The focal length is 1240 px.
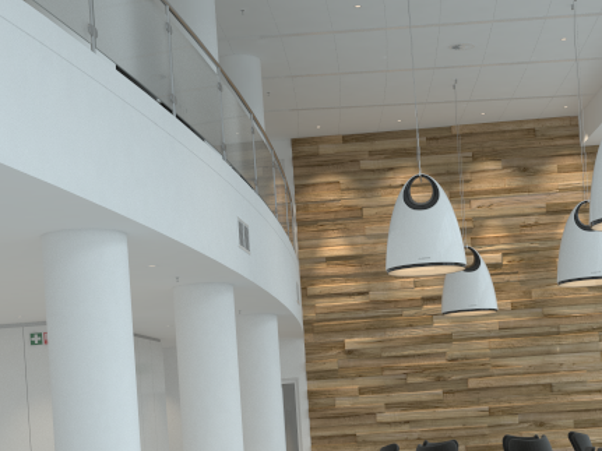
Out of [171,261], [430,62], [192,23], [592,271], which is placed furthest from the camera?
[430,62]

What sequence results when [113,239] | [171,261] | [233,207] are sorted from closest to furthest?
1. [113,239]
2. [171,261]
3. [233,207]

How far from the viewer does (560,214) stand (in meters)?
22.0

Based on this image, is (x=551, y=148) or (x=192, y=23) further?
(x=551, y=148)

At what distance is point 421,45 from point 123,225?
355 inches

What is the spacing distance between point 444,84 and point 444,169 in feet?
9.42

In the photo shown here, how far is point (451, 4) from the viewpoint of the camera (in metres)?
16.2

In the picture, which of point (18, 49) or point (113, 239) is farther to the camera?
point (113, 239)

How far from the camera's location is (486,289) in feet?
62.0

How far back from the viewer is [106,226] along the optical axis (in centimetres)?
976

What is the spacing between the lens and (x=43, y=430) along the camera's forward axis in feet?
53.9

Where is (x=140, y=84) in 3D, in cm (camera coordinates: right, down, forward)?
(-137, -118, 1113)

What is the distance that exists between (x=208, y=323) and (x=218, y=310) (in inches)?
7.0

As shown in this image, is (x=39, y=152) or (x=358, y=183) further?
(x=358, y=183)

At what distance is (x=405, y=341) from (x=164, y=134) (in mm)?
12202

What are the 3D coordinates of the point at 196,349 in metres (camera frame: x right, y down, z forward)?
(-1.13, 1.34, 13.43)

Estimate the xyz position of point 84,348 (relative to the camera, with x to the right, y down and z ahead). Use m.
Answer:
(-1.66, 0.95, 9.62)

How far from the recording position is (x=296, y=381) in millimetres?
22355

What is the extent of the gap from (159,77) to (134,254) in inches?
62.2

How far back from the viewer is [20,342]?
16648 mm

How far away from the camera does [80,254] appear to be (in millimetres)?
9743

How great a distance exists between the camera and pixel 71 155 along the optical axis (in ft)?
27.8

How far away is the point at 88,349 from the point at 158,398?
1070cm
